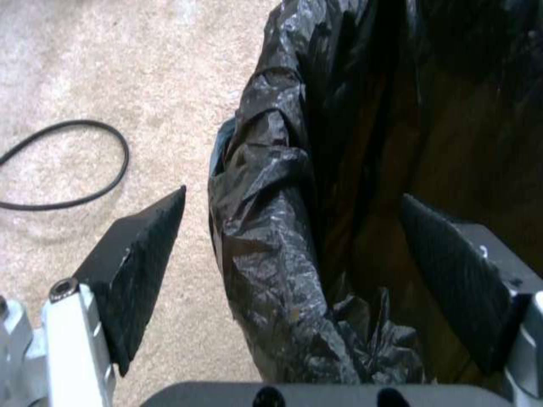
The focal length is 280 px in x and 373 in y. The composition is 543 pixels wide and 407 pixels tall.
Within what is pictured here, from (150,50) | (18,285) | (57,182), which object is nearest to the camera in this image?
(18,285)

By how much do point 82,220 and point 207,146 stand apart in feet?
0.634

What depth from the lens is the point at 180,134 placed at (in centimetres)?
45.8

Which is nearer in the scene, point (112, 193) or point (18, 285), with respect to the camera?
point (18, 285)

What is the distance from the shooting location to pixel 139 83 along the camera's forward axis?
1.646 feet

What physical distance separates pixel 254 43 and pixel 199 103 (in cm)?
17.3

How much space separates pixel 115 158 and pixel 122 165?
1.8 cm

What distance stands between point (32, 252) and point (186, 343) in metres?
0.223

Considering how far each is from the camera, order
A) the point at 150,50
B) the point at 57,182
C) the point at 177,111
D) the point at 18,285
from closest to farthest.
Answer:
the point at 18,285, the point at 57,182, the point at 177,111, the point at 150,50

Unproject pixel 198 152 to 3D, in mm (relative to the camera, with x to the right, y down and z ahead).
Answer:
(-117, -61, 445)

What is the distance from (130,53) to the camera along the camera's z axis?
1.747 feet

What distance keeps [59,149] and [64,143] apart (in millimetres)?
11

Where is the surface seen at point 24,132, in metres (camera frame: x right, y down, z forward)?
(-0.392, -0.084, 0.435)

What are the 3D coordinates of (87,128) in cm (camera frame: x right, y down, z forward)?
(-29.9, -9.2, 44.9)

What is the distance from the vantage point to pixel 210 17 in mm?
605

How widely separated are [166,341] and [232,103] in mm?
314

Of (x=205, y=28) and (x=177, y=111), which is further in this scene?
(x=205, y=28)

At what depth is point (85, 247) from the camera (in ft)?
1.193

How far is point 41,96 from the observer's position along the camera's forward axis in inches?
18.45

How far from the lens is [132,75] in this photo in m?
0.509

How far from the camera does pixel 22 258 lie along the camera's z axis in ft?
1.151

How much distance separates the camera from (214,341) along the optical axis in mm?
329
